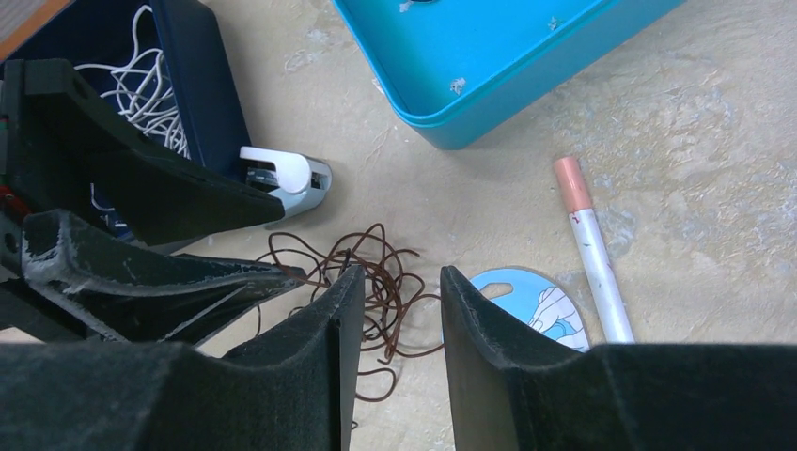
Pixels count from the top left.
Coming at the marker at pixel 576,199 from the side nearest the gripper: is that from the right or left in the image? -> Left.
If you stood in front of the camera looking at it, would the marker at pixel 576,199 be on your left? -> Yes.
